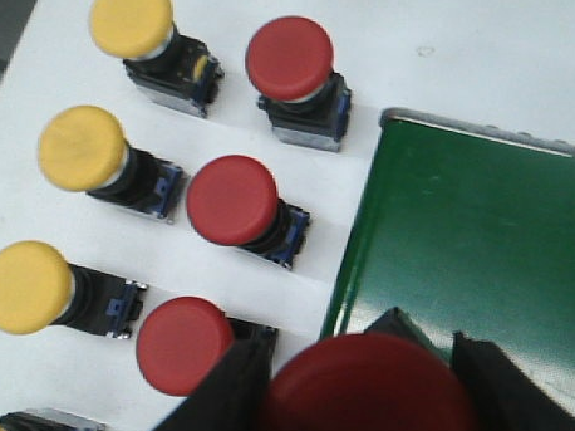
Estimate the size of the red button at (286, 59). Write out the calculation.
Physical size ≈ 3.6 cm
Opposite edges: (246, 59), (332, 59)
Size in the image = 332 - 246 = 86 px
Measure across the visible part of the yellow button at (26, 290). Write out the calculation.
Physical size ≈ 3.8 cm
Opposite edges: (26, 241), (26, 333)
Size in the image = 333 - 241 = 92 px
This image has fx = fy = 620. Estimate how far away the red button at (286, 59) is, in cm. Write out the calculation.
Distance from the camera = focal length × physical size / size in the image = 620 × 3.6 / 86 = 26.0 cm
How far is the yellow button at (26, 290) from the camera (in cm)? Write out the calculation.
Distance from the camera = focal length × physical size / size in the image = 620 × 3.8 / 92 = 25.6 cm
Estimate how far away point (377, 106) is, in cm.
33.2
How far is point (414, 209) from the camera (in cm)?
24.7
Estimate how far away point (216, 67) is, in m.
0.329
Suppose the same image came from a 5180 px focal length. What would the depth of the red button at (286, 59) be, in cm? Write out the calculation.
Distance from the camera = focal length × physical size / size in the image = 5180 × 3.6 / 86 = 216.8 cm
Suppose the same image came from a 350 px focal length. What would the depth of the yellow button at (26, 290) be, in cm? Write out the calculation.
Distance from the camera = focal length × physical size / size in the image = 350 × 3.8 / 92 = 14.5 cm
